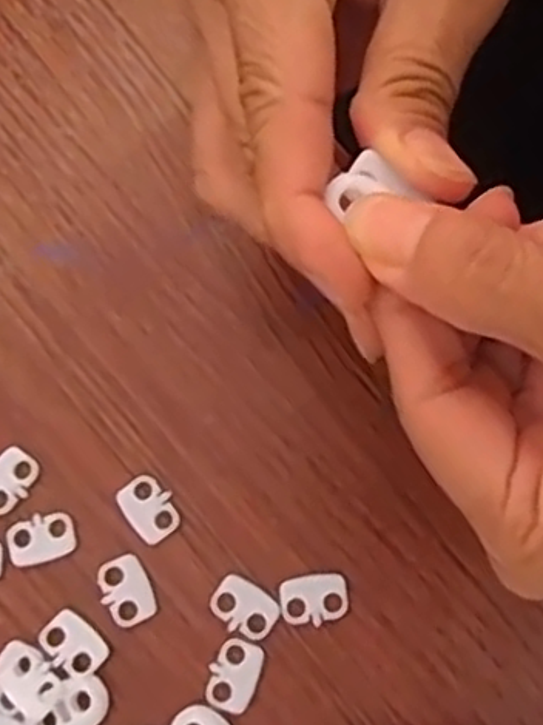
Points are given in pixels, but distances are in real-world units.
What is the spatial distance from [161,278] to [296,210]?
0.109m

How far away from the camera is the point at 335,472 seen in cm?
27.1

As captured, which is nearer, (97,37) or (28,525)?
(28,525)

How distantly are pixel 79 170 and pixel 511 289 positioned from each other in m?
0.173

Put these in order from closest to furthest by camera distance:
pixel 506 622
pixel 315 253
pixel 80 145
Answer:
pixel 315 253 < pixel 506 622 < pixel 80 145

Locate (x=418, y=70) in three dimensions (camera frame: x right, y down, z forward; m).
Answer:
(0.032, -0.063, 0.198)

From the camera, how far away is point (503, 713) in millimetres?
259

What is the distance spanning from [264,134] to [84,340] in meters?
0.118

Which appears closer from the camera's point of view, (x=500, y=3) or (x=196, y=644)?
(x=500, y=3)

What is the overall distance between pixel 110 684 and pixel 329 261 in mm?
143

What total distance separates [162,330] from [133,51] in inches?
3.69

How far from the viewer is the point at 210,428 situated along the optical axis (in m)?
0.278

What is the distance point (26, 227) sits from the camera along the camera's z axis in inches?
11.70

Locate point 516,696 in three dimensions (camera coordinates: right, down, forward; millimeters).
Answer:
(69, 94, 259)

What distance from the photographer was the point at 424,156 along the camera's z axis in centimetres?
18.9

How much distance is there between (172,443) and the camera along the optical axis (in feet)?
0.914

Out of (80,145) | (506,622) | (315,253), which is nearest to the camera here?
(315,253)

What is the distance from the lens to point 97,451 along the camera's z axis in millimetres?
280

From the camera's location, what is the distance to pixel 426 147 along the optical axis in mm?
190

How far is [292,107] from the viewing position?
7.39 inches

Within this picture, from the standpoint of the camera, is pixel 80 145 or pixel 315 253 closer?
pixel 315 253

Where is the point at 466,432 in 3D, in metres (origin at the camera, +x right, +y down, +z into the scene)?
(0.040, 0.014, 0.190)

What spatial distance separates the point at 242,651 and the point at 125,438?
70 millimetres
